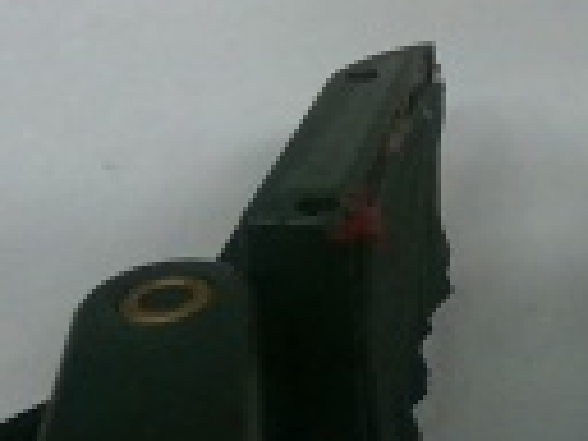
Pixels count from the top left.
depth at the spot at pixel column 158, row 34 (centimeters)	13.4
spatial distance the spot at pixel column 484, row 176 to the spot at pixel column 43, row 245 (centimeters)	5.0
the spot at pixel column 43, row 245 distance from lens (centimeters)	12.5
depth to the spot at pixel column 365, row 25 (centimeters)	12.8
Euclidean distance the spot at pixel column 29, row 130 to the spot at pixel column 365, row 25 (centimeters)	4.2
the spot at pixel column 25, row 57 vs the spot at pixel column 484, row 176 nearer	spot at pixel column 484, row 176
